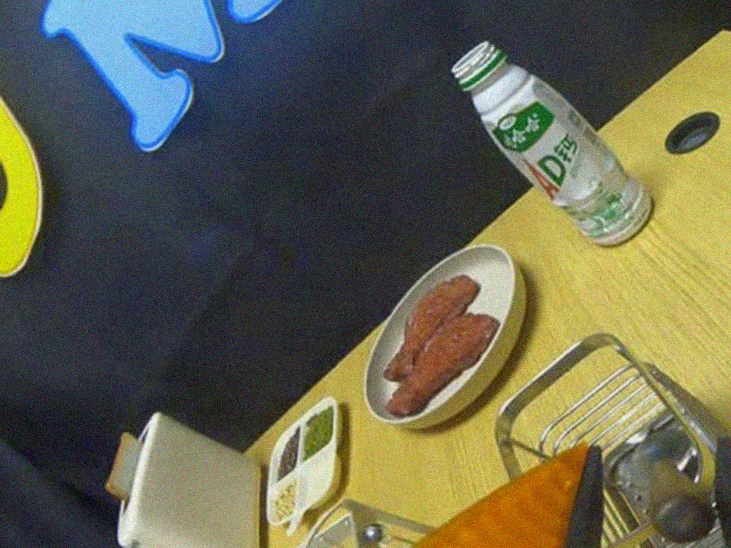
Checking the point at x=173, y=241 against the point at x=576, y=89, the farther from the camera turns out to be the point at x=173, y=241.
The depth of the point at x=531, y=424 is 14in.
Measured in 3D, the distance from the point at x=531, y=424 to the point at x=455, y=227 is 14in.
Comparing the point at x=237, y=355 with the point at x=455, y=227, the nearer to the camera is the point at x=455, y=227.
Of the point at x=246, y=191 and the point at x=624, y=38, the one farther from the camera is the point at x=246, y=191.
